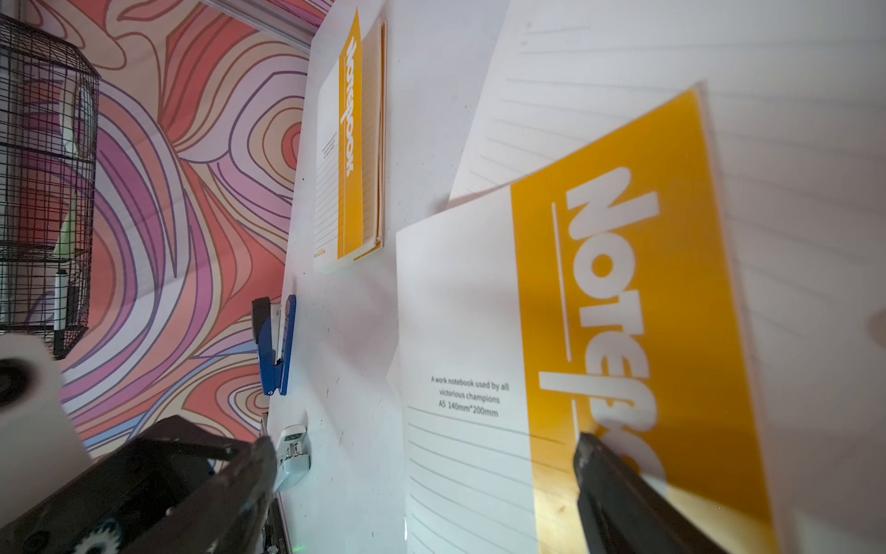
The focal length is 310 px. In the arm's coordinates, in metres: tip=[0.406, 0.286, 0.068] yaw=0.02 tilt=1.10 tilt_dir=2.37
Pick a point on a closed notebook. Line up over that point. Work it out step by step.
Closed notebook: at (350, 143)
Spot straight below the gripper: (531, 432)
Offset right in the image ≈ -0.167 m
Offset up in the image ≈ 0.204 m
Image right, in the arm's axes = (cos(yaw), sin(yaw)) = (cos(0.02), sin(0.02)) = (1.000, 0.020)
Image up, in the arm's axes = (-sin(yaw), cos(yaw)) = (-0.020, 1.000)
Move = offset right × image right + offset up × image up = -0.167 × (1.000, 0.020) + 0.204 × (-0.020, 1.000) = (-0.171, 0.201) m
Goal = tip + move = (0.406, 0.286) + (-0.171, 0.201) = (0.235, 0.487) m
Length of the move = √((-0.171)² + 0.201²) = 0.264 m
Lined up to begin with (within 0.02 m)? 0.264 ≥ 0.02, so no
